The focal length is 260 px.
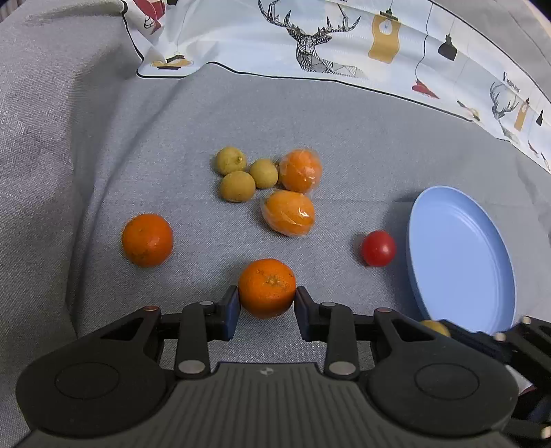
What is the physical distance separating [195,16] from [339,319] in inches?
18.74

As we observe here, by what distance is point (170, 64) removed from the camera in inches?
11.52

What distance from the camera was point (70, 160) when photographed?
12.7 cm

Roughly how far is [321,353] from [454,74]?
0.652 m

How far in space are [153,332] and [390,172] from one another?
28.8 centimetres

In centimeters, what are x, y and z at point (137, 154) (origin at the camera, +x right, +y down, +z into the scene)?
(-12.9, -7.4, 21.8)

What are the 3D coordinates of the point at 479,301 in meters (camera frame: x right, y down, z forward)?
(0.242, 0.081, 0.212)

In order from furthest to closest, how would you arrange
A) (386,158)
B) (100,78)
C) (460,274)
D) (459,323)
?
(386,158) > (460,274) > (459,323) > (100,78)

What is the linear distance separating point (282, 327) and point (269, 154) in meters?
0.164

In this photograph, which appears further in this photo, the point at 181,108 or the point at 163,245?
the point at 181,108

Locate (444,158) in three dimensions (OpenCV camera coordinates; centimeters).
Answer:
(26.4, -11.0, 31.1)

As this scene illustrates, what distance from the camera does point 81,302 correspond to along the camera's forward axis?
0.151 m

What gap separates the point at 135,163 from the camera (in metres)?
0.214

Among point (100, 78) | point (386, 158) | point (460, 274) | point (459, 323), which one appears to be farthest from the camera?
point (386, 158)

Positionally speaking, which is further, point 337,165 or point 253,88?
point 253,88

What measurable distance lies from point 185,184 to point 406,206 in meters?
0.231

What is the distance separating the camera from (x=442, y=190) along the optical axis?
9.65 inches

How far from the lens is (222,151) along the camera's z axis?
21.4 centimetres

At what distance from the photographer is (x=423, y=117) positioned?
0.348 meters

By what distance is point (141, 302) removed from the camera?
0.166m

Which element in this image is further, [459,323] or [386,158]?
[386,158]

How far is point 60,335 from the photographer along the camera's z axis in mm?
114

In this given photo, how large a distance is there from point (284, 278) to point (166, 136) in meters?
0.188
